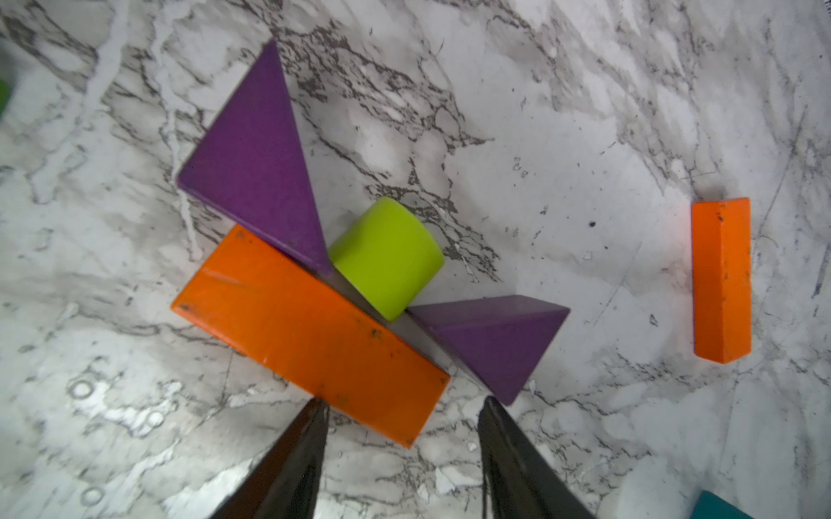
- Which is at less depth: the flat purple triangular block at (255, 157) or the white marble-patterned table at (562, 134)?
= flat purple triangular block
- How wide is the lime-green cylinder stub at (387, 257), so I know how far to open the claw? I need it in inches.
= 1.2
- How far do you reckon the long orange painted rectangular bar at (310, 331) is from the flat purple triangular block at (255, 157)? I need it in inches.
= 1.9
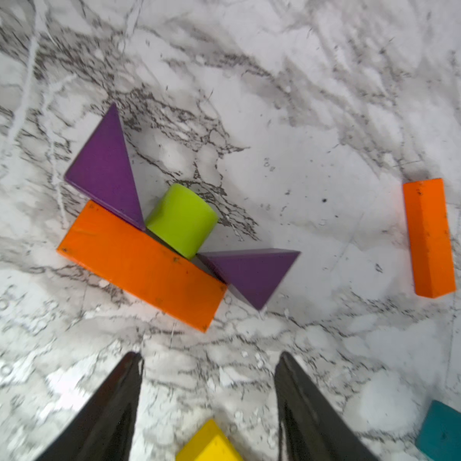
- How wide is the lime stub at (181, 220), so I know how far to open the claw? I need it in inches.
= 1.3
- How far do you reckon the orange bar at (141, 265) is from the lime stub at (181, 220)? I need it in inches.
= 1.2
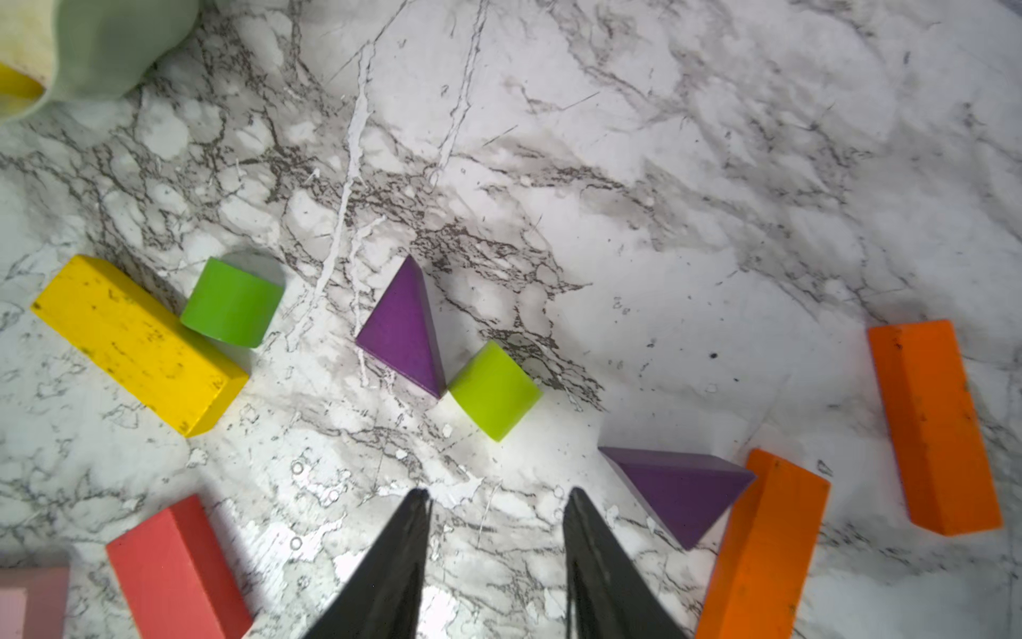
- How far do you reckon the lime stub at (494, 390) is from the orange bar at (763, 547)? I need it in inches.
= 5.3
